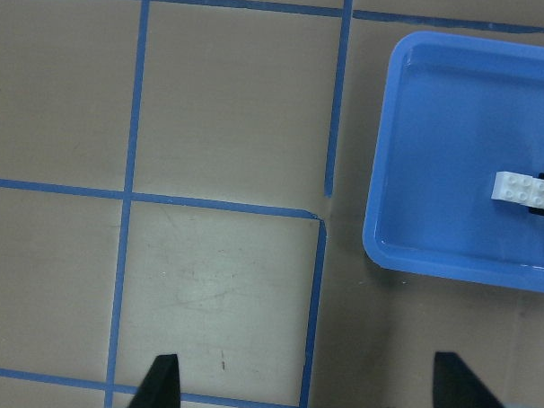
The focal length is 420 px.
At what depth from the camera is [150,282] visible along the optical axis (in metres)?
0.517

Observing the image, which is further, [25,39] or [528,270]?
[25,39]

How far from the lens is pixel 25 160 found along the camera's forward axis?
0.522m

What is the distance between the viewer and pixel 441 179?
488 millimetres

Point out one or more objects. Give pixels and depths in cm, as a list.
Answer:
- blocks (525, 189): 46.3 cm
- tray (453, 172): 48.7 cm

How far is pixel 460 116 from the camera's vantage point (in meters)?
0.484

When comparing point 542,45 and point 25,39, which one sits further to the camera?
point 25,39

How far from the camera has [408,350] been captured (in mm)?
497

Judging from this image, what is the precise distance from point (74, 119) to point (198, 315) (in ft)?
0.943

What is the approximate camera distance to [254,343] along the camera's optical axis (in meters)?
0.510

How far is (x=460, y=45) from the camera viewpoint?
452 mm

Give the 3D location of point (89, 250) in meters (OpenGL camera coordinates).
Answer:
(-0.228, -0.058, -0.520)

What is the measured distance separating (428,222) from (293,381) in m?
0.254

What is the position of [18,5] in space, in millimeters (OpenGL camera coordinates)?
(-314, 245, -517)

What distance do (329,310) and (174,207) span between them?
22.8 centimetres

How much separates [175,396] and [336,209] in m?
0.381

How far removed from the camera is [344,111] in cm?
49.6
